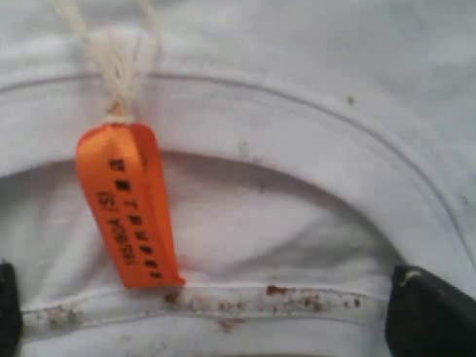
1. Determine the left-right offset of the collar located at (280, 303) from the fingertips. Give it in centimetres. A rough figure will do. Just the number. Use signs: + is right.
2
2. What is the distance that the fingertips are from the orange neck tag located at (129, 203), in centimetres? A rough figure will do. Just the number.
4
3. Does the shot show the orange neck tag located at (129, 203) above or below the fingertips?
above
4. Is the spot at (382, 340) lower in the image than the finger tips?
yes
